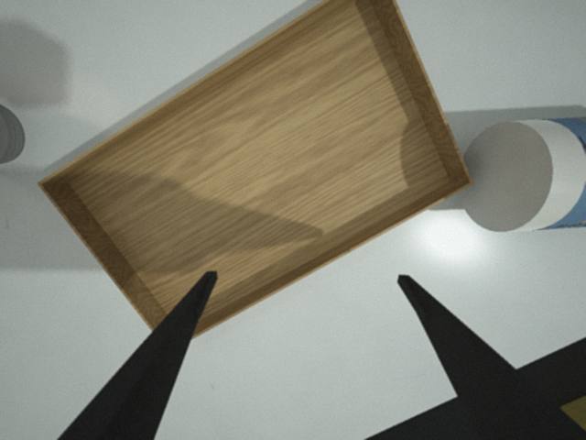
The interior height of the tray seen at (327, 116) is 1.8cm.
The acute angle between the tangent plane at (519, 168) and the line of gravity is 0°.
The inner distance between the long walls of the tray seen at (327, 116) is 12.3cm.
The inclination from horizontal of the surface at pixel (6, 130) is 76°.
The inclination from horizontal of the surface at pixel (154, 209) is 0°.
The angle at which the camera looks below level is 79°.
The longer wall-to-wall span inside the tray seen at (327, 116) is 21.4cm.
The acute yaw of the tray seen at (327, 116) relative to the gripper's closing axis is 31°.
